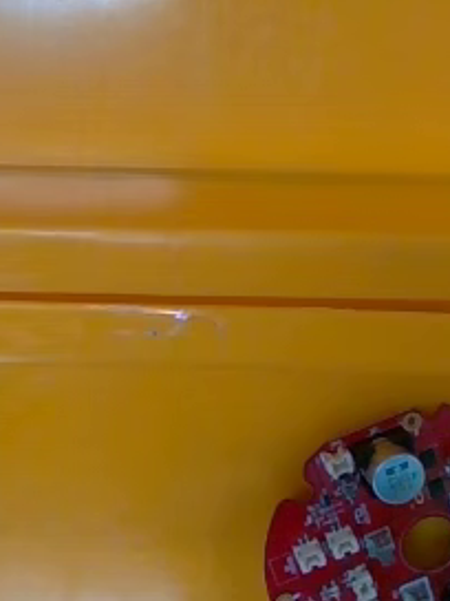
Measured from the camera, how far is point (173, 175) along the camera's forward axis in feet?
0.815

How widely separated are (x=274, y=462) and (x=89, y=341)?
98 millimetres

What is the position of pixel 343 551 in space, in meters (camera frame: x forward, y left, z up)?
(0.263, -0.036, -0.077)

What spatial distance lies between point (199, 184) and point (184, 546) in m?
0.118

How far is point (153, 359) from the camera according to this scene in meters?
0.197

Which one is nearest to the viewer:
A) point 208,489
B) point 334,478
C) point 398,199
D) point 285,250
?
point 285,250

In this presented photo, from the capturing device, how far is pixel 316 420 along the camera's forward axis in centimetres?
26.7

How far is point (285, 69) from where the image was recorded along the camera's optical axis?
0.242 metres

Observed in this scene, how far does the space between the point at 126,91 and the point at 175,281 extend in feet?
0.250

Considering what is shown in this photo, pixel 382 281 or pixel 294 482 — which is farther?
pixel 294 482

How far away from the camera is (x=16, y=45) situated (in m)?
0.241

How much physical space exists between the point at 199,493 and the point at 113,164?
0.105 m

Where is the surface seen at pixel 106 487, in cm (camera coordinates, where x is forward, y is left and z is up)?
(27.4, 3.7, -5.9)

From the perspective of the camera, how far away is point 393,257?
0.621 feet

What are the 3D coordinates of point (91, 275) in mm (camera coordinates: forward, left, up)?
(192, 29, 5)

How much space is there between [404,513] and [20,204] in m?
0.148

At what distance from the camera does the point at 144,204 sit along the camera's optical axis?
218 mm

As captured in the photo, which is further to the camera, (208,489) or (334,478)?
(208,489)

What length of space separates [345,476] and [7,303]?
0.389 feet

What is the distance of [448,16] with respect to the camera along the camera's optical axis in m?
0.237

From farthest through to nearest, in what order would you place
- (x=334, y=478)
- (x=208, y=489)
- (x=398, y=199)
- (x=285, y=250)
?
(x=208, y=489)
(x=334, y=478)
(x=398, y=199)
(x=285, y=250)

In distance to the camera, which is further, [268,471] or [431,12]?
[268,471]

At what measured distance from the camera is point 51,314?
0.638 feet
